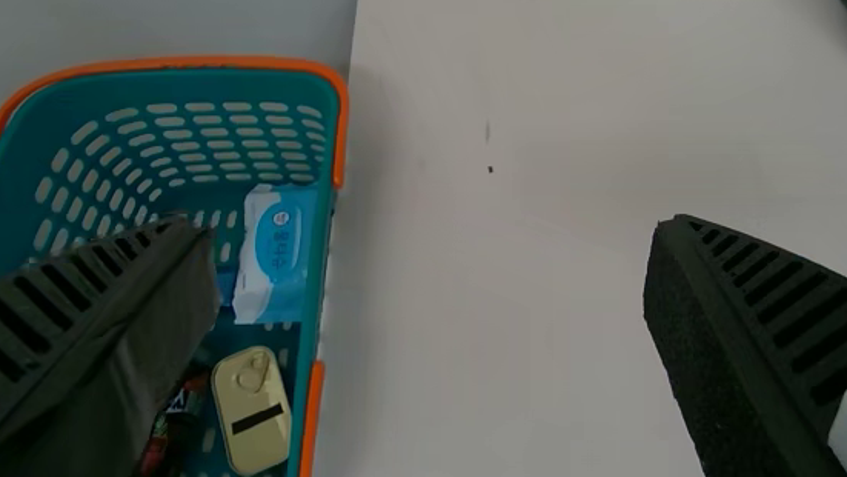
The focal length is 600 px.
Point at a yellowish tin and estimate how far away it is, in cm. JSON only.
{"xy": [251, 410], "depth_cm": 50.1}
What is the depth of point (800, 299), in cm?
8.8
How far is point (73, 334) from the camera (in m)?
0.080
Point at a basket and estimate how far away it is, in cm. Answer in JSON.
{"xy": [314, 266], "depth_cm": 40.7}
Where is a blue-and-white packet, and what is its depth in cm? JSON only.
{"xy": [277, 251], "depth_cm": 56.4}
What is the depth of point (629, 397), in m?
0.424
